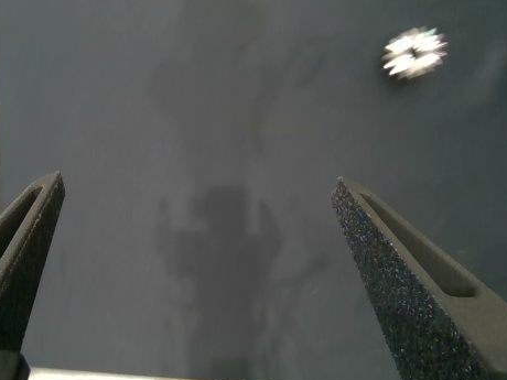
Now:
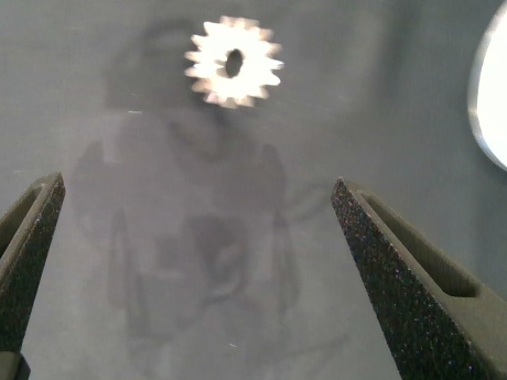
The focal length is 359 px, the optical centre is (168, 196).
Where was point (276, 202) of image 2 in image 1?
[422, 153]
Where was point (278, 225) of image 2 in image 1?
[421, 170]
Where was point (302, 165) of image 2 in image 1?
[445, 132]
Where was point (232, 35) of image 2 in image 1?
[421, 38]
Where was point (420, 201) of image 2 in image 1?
out of view
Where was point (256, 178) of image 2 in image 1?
[412, 135]
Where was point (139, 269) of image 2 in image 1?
[317, 180]
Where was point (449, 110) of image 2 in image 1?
out of view
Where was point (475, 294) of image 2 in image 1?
on the gripper
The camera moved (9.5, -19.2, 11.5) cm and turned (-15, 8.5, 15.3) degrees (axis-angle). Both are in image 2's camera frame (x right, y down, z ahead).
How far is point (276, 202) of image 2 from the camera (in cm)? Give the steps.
Match in image 1: (422, 153)
Lens distortion: small
Corrected for the turn = (422, 153) rotated by (15, -8.5, -15.3) degrees = (336, 1)
Disparity in y = 1 - 202 = -201 px
Pixels from centre = 1 - 196 = -195 px
Depth = (focal length * move down - pixels from centre * move ahead) / disparity = (359 * (-19.2) - (-195) * 11.5) / (-201) = (-6892.8 - (-2242.5)) / (-201) = -4650.3 / (-201) = 23.1 cm
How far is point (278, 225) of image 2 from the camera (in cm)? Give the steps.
Match in image 1: (421, 170)
Lens distortion: small
Corrected for the turn = (421, 170) rotated by (15, -8.5, -15.3) degrees = (337, 19)
Disparity in y = 19 - 225 = -206 px
Pixels from centre = 19 - 196 = -177 px
Depth = (focal length * move down - pixels from centre * move ahead) / disparity = (359 * (-19.2) - (-177) * 11.5) / (-206) = (-6892.8 - (-2035.5)) / (-206) = -4857.3 / (-206) = 23.6 cm
